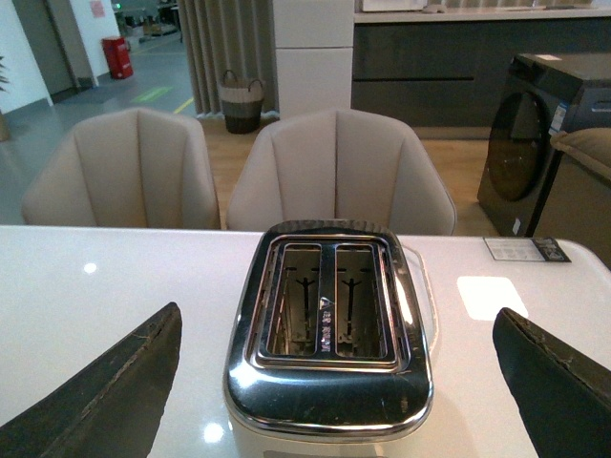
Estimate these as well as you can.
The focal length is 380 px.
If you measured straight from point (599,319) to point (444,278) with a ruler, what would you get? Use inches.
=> 9.0 inches
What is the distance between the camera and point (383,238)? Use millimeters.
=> 401 millimeters
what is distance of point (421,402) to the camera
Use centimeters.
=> 25.0 centimeters
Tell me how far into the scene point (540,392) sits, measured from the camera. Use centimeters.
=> 8.2 centimeters
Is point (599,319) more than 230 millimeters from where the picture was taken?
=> Yes
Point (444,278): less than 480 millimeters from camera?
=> No
